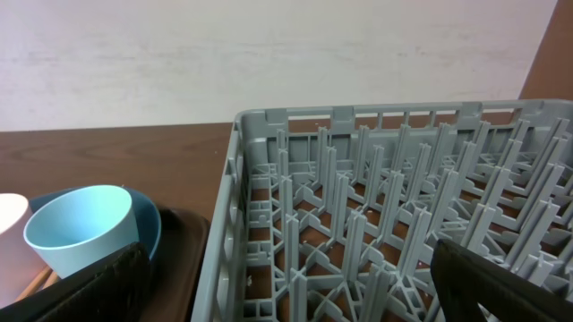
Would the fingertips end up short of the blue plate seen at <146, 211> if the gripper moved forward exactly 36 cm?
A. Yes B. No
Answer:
B
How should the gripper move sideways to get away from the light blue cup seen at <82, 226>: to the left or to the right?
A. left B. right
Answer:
B
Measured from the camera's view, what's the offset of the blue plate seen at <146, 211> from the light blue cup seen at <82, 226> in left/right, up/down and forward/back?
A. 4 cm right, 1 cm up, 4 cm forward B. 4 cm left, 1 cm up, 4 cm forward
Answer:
A
